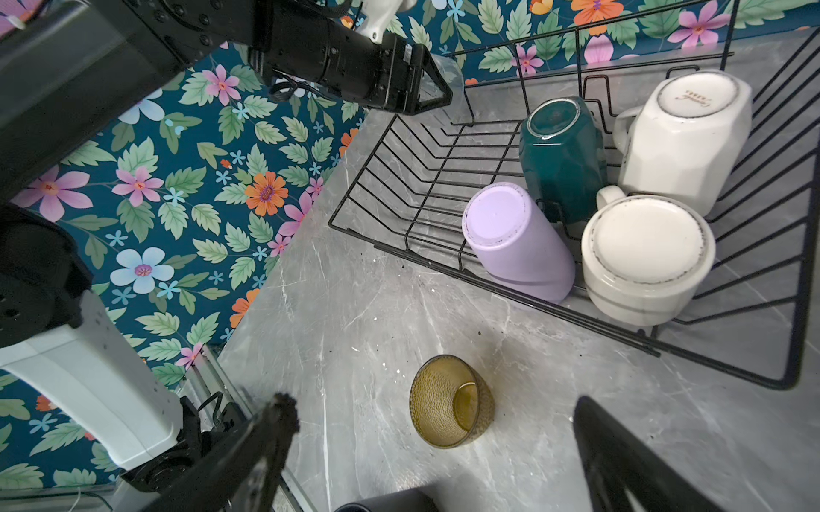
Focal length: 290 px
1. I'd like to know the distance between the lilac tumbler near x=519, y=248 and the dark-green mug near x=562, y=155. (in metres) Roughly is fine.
The real-world distance between the lilac tumbler near x=519, y=248 and the dark-green mug near x=562, y=155 is approximately 0.10 meters.
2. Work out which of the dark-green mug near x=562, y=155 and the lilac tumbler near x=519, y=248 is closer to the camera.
Of the dark-green mug near x=562, y=155 and the lilac tumbler near x=519, y=248, the camera is closer to the lilac tumbler.
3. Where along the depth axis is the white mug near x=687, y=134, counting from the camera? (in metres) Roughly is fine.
In this image, the depth of the white mug near x=687, y=134 is roughly 0.21 meters.
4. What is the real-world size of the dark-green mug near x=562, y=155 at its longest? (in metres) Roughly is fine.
The real-world length of the dark-green mug near x=562, y=155 comes to approximately 0.12 meters.
